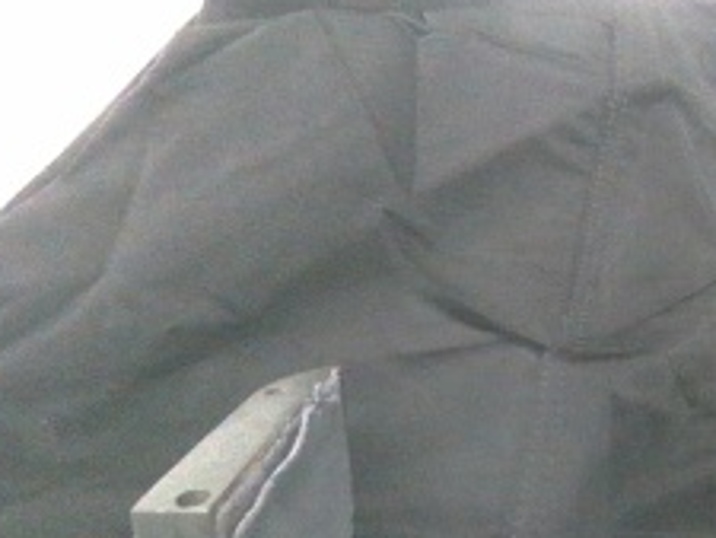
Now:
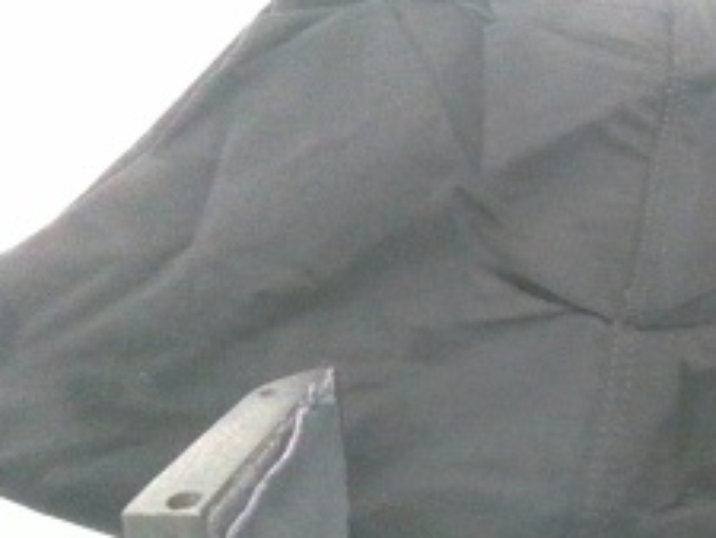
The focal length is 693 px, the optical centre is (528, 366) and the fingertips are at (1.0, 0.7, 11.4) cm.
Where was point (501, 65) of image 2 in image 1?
[434, 78]
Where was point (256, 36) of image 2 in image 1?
[178, 51]
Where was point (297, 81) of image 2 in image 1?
[221, 98]
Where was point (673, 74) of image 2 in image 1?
[614, 86]
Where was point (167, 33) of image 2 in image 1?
[87, 48]
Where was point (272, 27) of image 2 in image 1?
[195, 41]
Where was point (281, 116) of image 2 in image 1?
[203, 135]
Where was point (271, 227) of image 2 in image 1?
[190, 256]
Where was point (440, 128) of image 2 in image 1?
[370, 146]
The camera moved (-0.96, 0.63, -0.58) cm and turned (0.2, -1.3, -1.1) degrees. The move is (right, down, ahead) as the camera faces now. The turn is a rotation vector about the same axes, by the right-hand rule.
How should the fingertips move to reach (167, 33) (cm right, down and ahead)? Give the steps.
Match in image 1: (87, 48)
Lens distortion: small
Without the rotation = (87, 48) rotated by (-0.2, 1.3, 1.1) degrees = (115, 47)
Disparity in x = 115 − 167 = -52 px
Pixels from centre = 115 − 528 = -413 px
Depth = (focal length × move right − pixels from centre × move ahead) / disparity = (693 × (-0.96) − (-413) × (-0.58)) / (-52) = (-665.28 − 239.54) / (-52) = -904.82 / (-52) = 17.4 cm
Right of the camera ≈ -9.2 cm
Down from the camera ≈ -8.5 cm
Offset = (right, down, depth) − fingertips = (-9.2, -8.5, 17.4) − (1.0, 0.7, 11.4) = (-10.2, -9.2, 6.0) cm
Would the fingertips close on that exact spot? no
